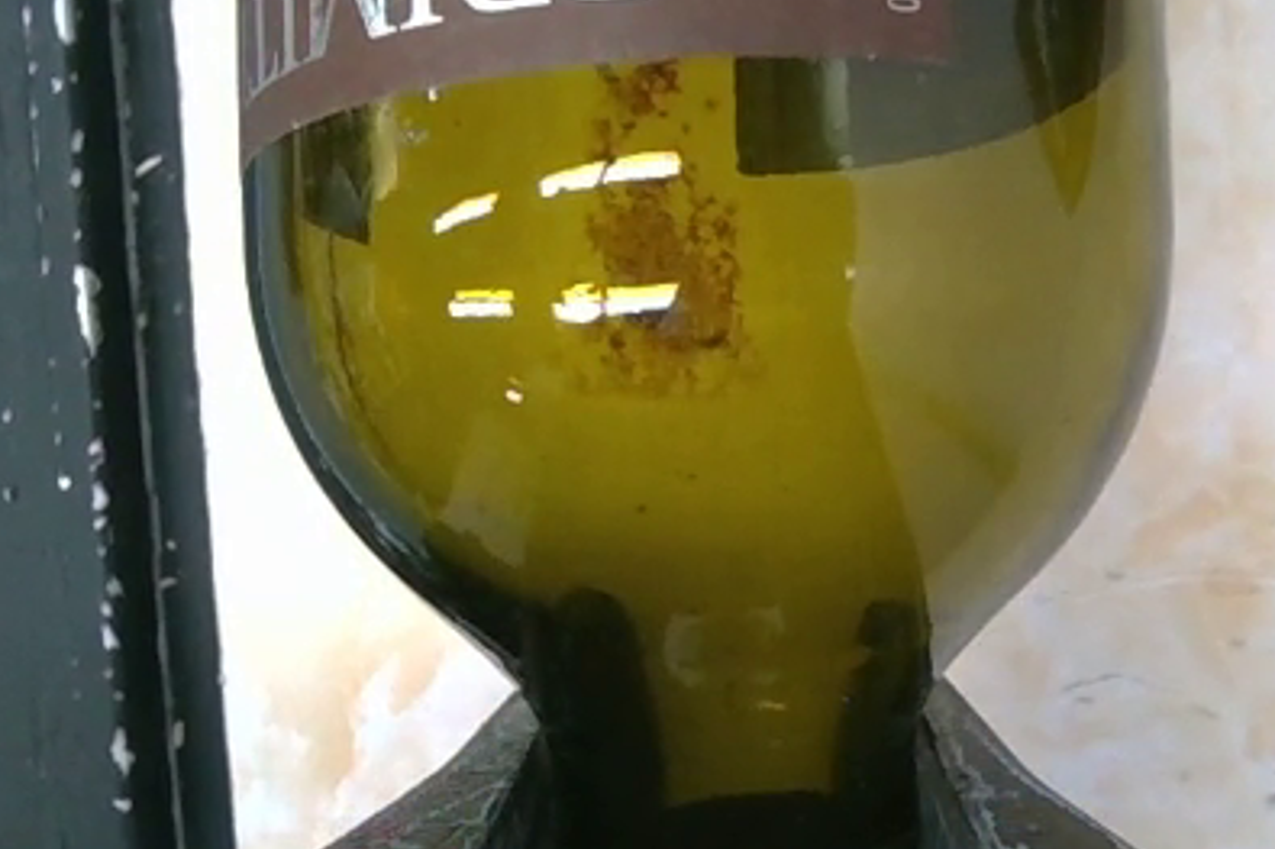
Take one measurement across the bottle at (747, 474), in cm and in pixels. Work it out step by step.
Real size ≈ 5.9 cm
Edges: (319, 480), (1107, 469)
Size in the image = √((1107 - 319)² + (480 - 469)²) = 788 px
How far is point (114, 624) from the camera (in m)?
0.30
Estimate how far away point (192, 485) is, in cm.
29.7
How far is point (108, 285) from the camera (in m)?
0.30
